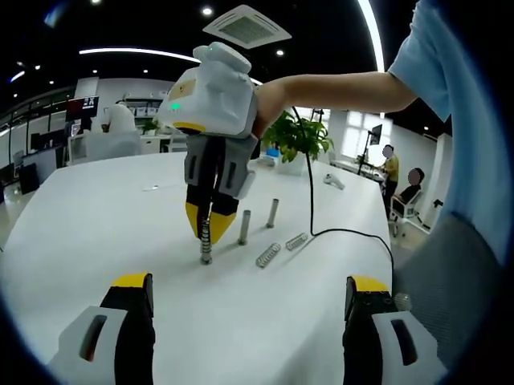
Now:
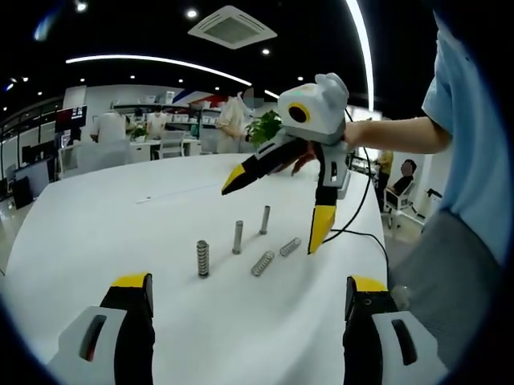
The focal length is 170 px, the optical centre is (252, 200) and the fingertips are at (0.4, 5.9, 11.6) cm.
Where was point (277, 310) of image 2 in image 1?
[280, 303]
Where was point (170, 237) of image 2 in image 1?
[175, 225]
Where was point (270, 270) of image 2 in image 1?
[275, 263]
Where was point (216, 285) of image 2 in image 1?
[219, 274]
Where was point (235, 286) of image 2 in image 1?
[239, 277]
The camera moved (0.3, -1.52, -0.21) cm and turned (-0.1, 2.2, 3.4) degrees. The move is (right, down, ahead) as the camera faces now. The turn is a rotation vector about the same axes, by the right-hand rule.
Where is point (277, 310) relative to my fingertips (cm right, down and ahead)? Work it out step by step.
Match in image 1: (280, 303)
Lens distortion: too large to triangulate
Estimated depth ≈ 17.5 cm
Right of the camera ≈ 3.0 cm
Down from the camera ≈ 13.4 cm
Offset = (right, down, depth) - fingertips = (3.0, 13.4, 17.5) - (0.4, 5.9, 11.6) = (2.6, 7.5, 5.9) cm
Between the fingers? no
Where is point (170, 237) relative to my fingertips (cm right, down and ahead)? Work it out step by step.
Match in image 1: (175, 225)
Lens distortion: small
Without the rotation = (175, 225) rotated by (0.1, -2.2, -3.4) degrees = (169, 230)
Parallax in y = 230 - 237 = -7 px, too small to triangulate
Estimated depth ≈ 28.1 cm
Right of the camera ≈ -15.1 cm
Down from the camera ≈ 6.9 cm
Offset = (right, down, depth) - fingertips = (-15.1, 6.9, 28.1) - (0.4, 5.9, 11.6) = (-15.5, 1.0, 16.5) cm
Between the fingers? no
